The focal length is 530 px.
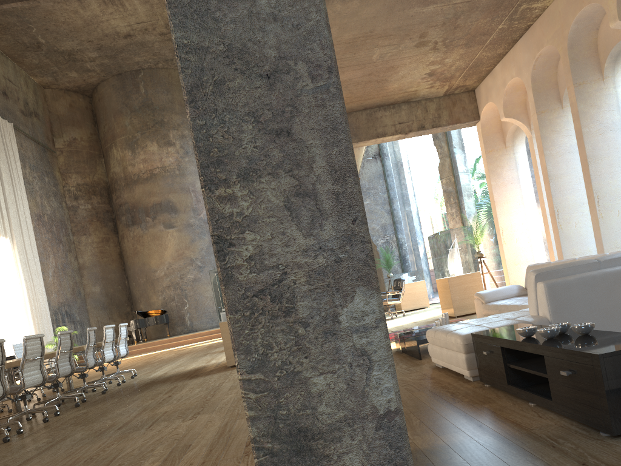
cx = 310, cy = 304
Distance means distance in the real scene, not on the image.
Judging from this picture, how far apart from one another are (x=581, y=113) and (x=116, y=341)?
821 centimetres

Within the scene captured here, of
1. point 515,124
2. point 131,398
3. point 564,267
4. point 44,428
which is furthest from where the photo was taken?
point 515,124

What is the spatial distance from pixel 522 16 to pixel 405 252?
20466mm

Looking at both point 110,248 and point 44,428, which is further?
point 110,248

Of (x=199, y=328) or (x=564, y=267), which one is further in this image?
(x=199, y=328)

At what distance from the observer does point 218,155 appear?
150 cm

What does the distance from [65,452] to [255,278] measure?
3.44m

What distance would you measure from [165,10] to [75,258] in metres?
10.3

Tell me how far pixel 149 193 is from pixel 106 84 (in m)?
5.06

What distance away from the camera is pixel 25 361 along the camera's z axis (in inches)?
239

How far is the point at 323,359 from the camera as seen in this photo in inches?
59.8

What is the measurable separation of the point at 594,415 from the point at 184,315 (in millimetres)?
21086

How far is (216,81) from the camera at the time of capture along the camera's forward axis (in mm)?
1502

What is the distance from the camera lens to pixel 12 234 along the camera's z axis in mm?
16880

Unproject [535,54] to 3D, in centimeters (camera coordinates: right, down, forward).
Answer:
(304, -338, 718)

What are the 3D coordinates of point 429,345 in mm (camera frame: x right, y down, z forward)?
(1086, 369, 4858)

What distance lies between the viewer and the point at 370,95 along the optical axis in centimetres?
859

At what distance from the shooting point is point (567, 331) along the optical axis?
295 cm

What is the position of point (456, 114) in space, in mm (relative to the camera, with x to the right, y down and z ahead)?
(2557, -3317, 9304)

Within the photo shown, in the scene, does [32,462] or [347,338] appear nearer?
[347,338]

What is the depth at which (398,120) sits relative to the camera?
9.26 meters

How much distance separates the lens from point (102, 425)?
516cm

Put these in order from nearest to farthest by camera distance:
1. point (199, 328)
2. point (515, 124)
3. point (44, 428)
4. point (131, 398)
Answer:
point (44, 428)
point (131, 398)
point (515, 124)
point (199, 328)
